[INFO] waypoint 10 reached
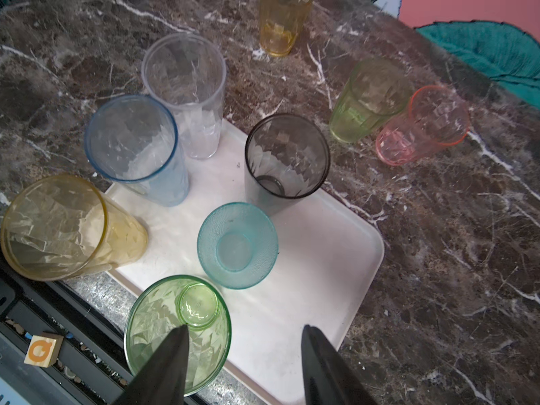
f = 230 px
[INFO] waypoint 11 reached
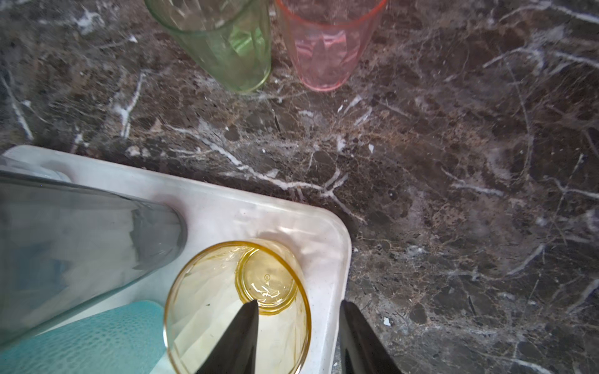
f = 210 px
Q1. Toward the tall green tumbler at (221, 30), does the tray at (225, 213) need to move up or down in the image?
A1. Up

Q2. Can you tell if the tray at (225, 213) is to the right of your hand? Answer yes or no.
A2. No

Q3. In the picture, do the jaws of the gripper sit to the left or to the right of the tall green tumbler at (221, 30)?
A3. Right

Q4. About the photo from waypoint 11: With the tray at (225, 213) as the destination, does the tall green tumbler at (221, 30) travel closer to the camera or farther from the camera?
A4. Farther

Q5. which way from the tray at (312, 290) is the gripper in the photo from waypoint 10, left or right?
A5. Left

